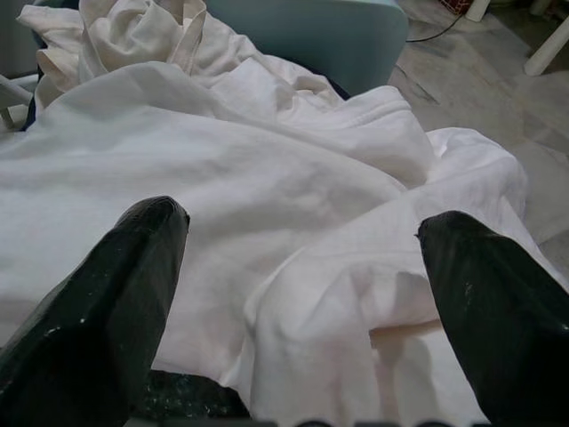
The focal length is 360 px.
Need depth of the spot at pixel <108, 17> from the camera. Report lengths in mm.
243 mm
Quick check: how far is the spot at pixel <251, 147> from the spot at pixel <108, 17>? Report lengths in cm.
16.4 cm
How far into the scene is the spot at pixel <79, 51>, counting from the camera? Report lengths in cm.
25.9 cm
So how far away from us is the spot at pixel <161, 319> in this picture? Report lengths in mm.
81 mm
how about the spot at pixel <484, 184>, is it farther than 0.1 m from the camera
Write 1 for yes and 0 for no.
1
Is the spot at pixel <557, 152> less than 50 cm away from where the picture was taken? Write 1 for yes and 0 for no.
0
